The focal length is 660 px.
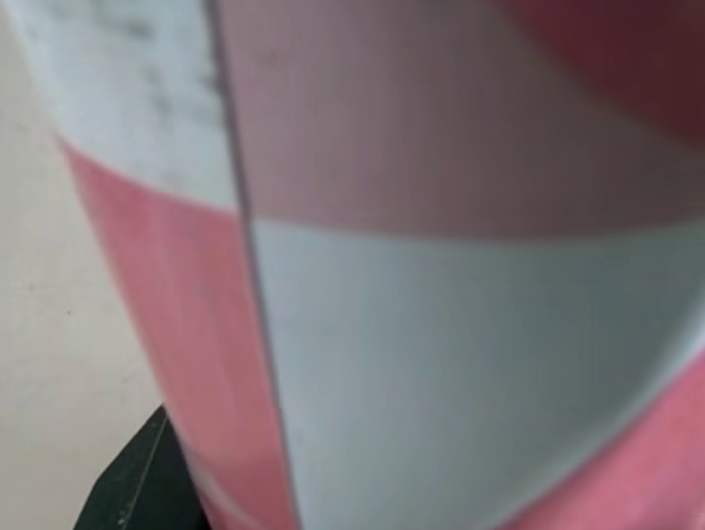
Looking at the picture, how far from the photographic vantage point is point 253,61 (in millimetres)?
47

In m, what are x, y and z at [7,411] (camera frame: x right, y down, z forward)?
(-0.062, 0.026, 0.121)

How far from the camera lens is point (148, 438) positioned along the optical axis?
76mm

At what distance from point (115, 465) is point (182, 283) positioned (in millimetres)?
27

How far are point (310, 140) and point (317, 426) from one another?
0.93 inches

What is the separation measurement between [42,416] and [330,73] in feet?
0.330

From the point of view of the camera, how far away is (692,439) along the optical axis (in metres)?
0.059

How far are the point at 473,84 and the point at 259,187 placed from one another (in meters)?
0.017

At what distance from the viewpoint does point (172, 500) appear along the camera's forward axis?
6.7 cm

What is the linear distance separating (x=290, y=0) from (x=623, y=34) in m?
0.023

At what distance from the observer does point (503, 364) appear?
5.1 cm

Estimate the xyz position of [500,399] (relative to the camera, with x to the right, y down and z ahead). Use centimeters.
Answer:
(1.2, 1.1, 5.2)

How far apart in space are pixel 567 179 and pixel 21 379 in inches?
4.35

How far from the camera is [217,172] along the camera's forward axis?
0.168 ft

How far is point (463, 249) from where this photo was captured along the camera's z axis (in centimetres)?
4.8

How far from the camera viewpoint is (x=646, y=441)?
5.6cm

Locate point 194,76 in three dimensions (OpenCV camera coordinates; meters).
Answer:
(-0.012, -0.014, 0.050)

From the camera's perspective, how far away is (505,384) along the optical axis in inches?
2.02
